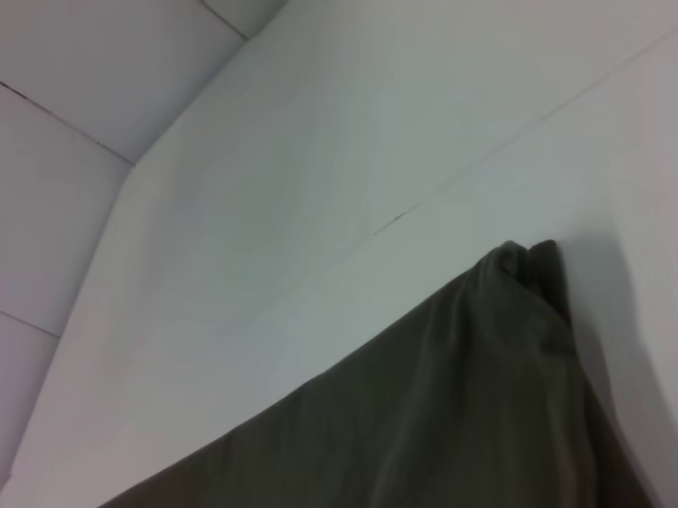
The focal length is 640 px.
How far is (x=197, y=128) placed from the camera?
97.6 centimetres

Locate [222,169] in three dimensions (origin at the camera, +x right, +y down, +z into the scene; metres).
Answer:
(-0.146, -0.103, 0.768)

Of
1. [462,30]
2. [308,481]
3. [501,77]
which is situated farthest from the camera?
[462,30]

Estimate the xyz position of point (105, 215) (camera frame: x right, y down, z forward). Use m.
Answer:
(-0.425, -0.072, 1.144)

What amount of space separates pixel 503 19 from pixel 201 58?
27.30 inches

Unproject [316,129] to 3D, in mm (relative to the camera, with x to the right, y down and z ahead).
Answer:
(-27, -119, 602)

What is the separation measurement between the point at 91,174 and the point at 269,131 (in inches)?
23.20

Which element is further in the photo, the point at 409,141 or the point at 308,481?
the point at 409,141

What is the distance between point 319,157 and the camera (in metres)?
0.57

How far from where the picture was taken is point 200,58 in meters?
1.03

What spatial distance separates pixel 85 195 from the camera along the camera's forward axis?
113.3 cm

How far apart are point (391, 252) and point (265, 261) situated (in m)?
0.17

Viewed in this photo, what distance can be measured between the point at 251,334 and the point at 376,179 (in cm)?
15.4

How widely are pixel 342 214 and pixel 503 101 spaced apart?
0.15 metres

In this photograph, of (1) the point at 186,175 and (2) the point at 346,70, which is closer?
(2) the point at 346,70

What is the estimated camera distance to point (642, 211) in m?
0.27

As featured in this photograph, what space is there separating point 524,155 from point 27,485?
27.44 inches

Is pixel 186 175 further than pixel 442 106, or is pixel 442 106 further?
pixel 186 175

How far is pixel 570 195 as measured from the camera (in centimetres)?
30.7

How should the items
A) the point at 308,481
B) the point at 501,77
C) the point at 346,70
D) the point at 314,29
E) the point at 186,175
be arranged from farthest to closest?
1. the point at 186,175
2. the point at 314,29
3. the point at 346,70
4. the point at 501,77
5. the point at 308,481

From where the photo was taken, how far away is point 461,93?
0.43 metres

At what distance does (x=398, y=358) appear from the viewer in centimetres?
33.9

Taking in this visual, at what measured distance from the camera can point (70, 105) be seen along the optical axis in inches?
44.19
